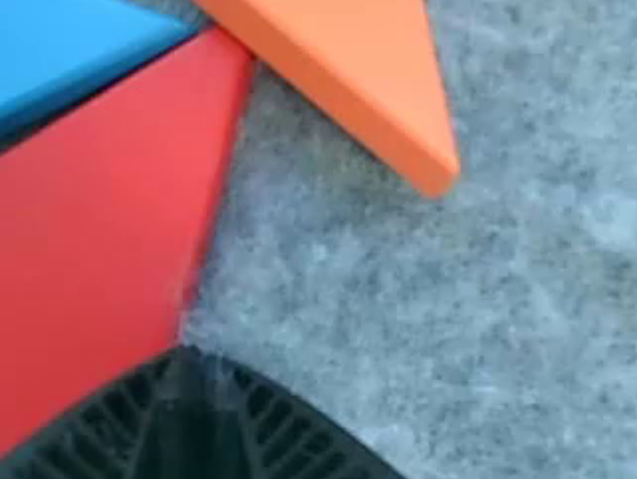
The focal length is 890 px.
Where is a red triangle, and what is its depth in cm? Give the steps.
Pixel: (46, 273)
Opposite edges: (41, 130), (173, 342)
Size in pixels = sqrt((173 - 41)^2 + (342 - 130)^2) = 250 px
True size: about 3.6 cm
Distance from the camera = focal length * true size / size in pixels = 890 * 3.6 / 250 = 12.8 cm
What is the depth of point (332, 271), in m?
0.132
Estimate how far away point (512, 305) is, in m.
0.128
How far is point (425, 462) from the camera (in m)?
0.127
